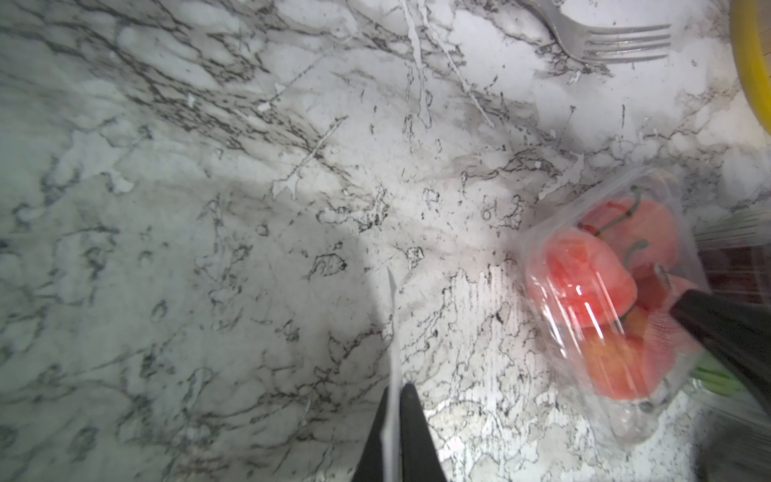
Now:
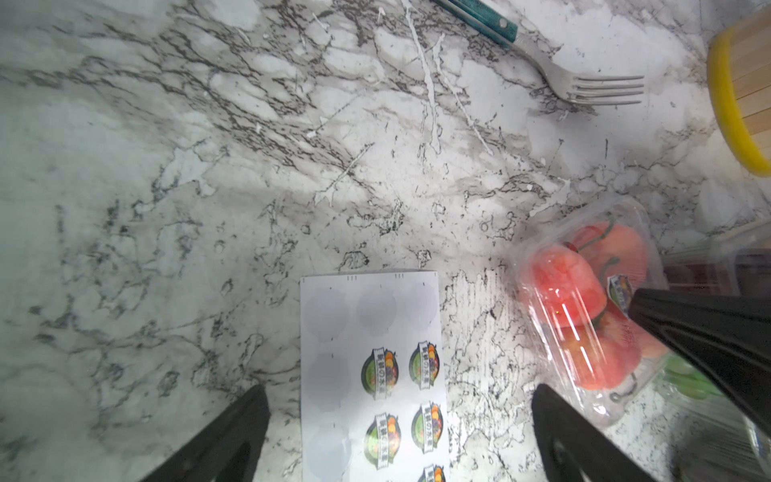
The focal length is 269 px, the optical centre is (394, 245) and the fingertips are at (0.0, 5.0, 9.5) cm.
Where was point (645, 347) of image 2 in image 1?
[680, 346]
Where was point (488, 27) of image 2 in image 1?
out of view
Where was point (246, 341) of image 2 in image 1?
[189, 379]
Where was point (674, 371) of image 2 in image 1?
[700, 365]
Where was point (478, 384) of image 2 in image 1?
[484, 402]
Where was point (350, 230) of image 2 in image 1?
[321, 227]
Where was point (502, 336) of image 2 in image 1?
[510, 343]
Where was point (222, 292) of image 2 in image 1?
[152, 318]
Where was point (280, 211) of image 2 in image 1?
[227, 208]
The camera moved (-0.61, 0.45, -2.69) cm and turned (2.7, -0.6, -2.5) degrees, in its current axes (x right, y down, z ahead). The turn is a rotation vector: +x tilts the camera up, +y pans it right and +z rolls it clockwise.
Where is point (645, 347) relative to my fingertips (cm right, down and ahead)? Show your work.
In image 1: (680, 346)
Lens distortion: small
Without the rotation = (680, 346) rotated by (-2.7, 0.6, 2.5) degrees = (687, 375)
Parallax in x = 687 - 645 = 42 px
Pixels from centre = 687 - 394 = 293 px
Depth = (focal length * move right - pixels from centre * move ahead) / parallax = (269 * (-0.61) - 293 * (-2.69)) / 42 = (-164.09 - (-788.17)) / 42 = 624.08 / 42 = 14.9 cm
Right of the camera ~ 14.0 cm
Down from the camera ~ 5.3 cm
From the fingertips = (right, down, depth) - fingertips = (14.0, 5.3, 14.9) - (0.0, 5.0, 9.5) = (14.0, 0.3, 5.4) cm
Would the fingertips close on that exact spot? no
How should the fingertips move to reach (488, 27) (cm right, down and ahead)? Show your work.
In image 1: out of view, so can't triangulate
Depth ~ 17.3 cm
Right of the camera ~ 6.1 cm
Down from the camera ~ -13.2 cm
From the fingertips = (right, down, depth) - fingertips = (6.1, -13.2, 17.3) - (0.0, 5.0, 9.5) = (6.1, -18.2, 7.8) cm
Would the fingertips close on that exact spot? no
